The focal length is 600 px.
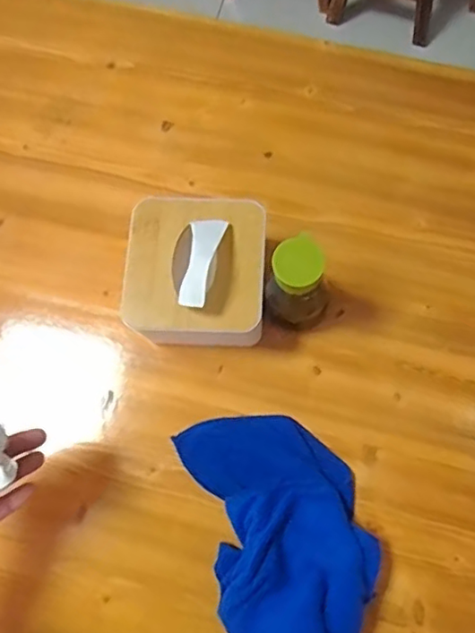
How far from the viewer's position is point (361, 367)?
1.958 feet

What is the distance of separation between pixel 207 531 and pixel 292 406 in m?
0.137

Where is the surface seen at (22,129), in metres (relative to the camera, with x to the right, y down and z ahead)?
(-0.241, -0.211, 0.679)

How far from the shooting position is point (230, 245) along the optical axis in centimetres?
54.5

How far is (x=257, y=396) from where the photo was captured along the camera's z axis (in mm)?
600

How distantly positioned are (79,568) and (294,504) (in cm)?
19.9

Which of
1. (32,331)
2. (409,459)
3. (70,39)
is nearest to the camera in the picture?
(409,459)

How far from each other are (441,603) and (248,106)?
532 millimetres

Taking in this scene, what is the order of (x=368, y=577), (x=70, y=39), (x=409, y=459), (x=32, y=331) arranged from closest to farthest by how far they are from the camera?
(x=368, y=577)
(x=409, y=459)
(x=32, y=331)
(x=70, y=39)

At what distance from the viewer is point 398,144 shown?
63.4 centimetres

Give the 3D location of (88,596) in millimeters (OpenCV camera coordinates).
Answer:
(-129, 243, 562)

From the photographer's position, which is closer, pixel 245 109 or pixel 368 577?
pixel 368 577

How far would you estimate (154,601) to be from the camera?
1.845 feet

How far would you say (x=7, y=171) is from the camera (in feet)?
2.199

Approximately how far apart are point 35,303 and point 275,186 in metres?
0.278

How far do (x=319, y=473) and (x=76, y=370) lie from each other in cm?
25.3

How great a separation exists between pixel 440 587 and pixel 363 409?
6.47 inches

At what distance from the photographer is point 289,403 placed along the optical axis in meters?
0.598

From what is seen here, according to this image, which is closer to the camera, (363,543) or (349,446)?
(363,543)

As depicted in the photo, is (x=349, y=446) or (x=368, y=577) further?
(x=349, y=446)

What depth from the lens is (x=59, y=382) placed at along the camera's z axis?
60.6 centimetres

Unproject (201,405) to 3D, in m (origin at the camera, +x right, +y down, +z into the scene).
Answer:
(-0.034, 0.085, 0.599)

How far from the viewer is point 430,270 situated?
0.610 metres
